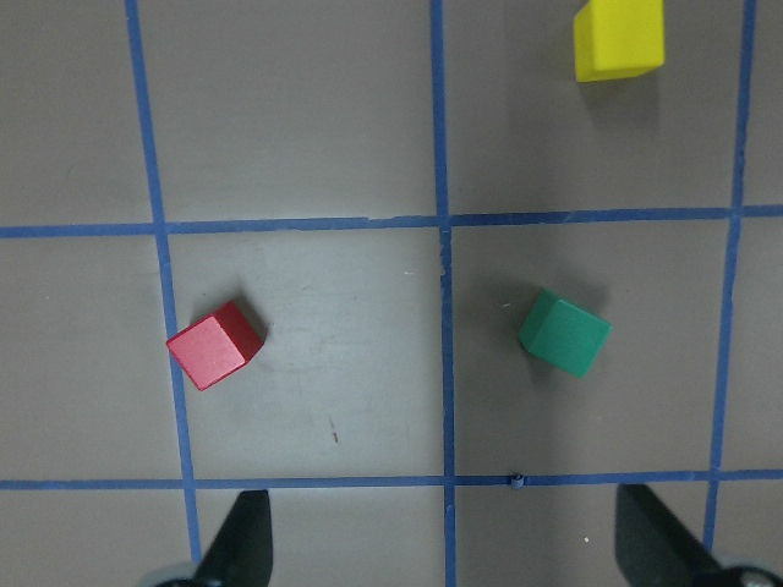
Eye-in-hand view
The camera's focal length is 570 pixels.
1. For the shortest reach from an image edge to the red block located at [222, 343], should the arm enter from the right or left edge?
left
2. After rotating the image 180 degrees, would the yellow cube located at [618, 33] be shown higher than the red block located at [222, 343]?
no
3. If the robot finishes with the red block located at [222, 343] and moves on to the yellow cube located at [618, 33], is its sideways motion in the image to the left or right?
right
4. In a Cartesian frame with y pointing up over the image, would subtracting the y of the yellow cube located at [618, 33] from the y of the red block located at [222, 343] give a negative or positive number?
negative
